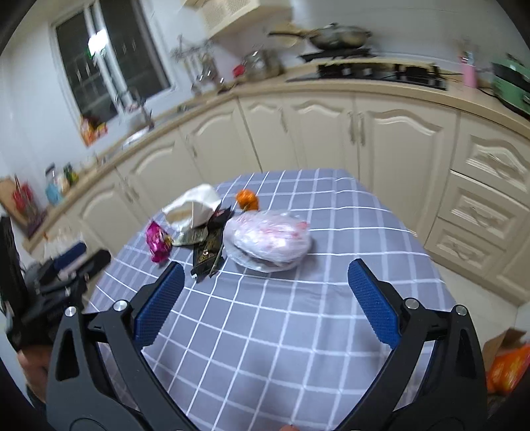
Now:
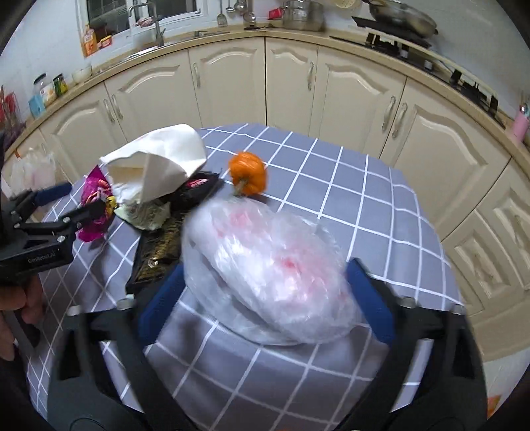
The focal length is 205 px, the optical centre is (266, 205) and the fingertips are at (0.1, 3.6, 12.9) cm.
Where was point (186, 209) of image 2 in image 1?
[217, 228]
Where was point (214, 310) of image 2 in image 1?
[243, 263]
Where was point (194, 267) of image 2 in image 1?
[229, 248]
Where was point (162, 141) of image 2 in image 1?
[195, 195]
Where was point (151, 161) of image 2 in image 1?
[194, 205]
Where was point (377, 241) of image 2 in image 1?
[325, 212]
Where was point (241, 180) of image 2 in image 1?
[245, 206]
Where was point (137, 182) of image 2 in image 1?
[188, 217]
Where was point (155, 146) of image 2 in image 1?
[193, 198]
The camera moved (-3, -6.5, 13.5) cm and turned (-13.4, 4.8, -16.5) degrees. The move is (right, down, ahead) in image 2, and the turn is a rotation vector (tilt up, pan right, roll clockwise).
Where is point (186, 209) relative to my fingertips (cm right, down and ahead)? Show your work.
Match in image 1: (217, 228)
Lens distortion: small
Without the rotation = (217, 228) rotated by (13.4, -4.8, 16.5) degrees = (200, 162)
Disparity in y = 162 - 209 = -47 px
Pixels from centre = 162 - 205 = -43 px
Depth = (focal length * move down - pixels from centre * move ahead) / disparity = (205 * (-6.5) - (-43) * 13.5) / (-47) = (-1332.5 - (-580.5)) / (-47) = -752 / (-47) = 16.0 cm
Right of the camera: about -6.5 cm
Down from the camera: about 0.4 cm
Offset = (right, down, depth) - fingertips = (-6.5, 0.4, 16.0) - (0.1, 3.6, 12.9) = (-6.6, -3.2, 3.1) cm
Would the fingertips close on that exact spot? no
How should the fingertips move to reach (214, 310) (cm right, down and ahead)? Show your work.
Match in image 1: (243, 263)
Lens distortion: too large to triangulate
Estimated depth: about 11.4 cm
Right of the camera: about -3.3 cm
Down from the camera: about 6.7 cm
Offset = (right, down, depth) - fingertips = (-3.3, 6.7, 11.4) - (0.1, 3.6, 12.9) = (-3.4, 3.1, -1.5) cm
Would the fingertips close on that exact spot? no
